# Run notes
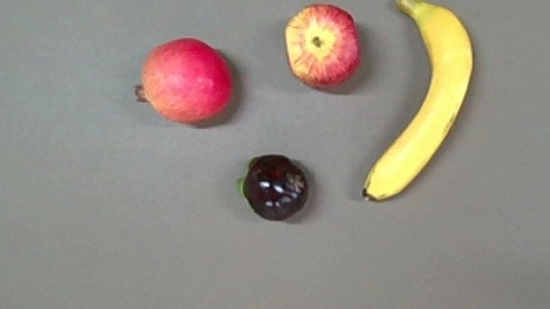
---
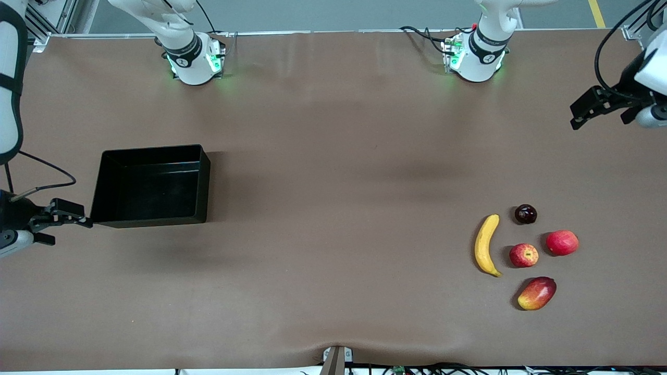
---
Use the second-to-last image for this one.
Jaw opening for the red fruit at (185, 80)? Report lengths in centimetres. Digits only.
7.9
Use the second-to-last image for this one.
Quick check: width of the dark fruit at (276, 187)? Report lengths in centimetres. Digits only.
5.9
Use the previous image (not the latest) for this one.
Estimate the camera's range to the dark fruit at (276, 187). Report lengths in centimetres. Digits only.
57.7
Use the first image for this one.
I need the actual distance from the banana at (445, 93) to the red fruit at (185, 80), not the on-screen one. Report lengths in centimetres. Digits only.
22.8
